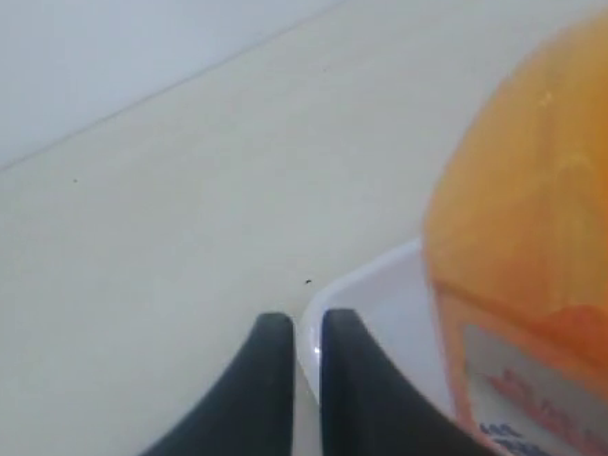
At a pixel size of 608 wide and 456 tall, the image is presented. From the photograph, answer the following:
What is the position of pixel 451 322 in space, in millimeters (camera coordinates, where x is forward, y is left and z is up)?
(302, -65, -42)

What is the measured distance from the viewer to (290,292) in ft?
1.077

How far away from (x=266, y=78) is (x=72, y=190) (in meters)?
0.135

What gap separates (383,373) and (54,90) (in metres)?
0.364

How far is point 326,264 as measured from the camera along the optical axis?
13.09 inches

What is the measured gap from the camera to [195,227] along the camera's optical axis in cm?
36.6

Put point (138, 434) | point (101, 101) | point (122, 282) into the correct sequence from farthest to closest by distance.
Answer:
point (101, 101), point (122, 282), point (138, 434)

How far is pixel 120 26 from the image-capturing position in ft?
1.302

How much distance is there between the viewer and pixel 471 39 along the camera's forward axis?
0.405 m

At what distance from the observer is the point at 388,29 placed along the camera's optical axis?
424 millimetres

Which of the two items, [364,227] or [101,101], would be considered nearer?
[364,227]

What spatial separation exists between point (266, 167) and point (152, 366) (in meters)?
0.124

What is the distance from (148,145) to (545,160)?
227mm

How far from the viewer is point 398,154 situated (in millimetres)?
363

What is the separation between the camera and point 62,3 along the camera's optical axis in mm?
374

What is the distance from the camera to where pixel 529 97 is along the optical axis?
36.6 centimetres

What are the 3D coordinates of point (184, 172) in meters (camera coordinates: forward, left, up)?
(0.392, 0.069, 0.032)

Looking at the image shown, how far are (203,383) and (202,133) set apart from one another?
16.1 cm

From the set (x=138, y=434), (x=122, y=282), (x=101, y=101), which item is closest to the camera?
(x=138, y=434)

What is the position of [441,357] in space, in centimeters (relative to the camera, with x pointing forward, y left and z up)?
(29.3, -5.9, -5.5)

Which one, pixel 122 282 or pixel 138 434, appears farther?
pixel 122 282

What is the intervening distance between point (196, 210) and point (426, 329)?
0.471 feet

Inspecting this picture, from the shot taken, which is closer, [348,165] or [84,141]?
[348,165]
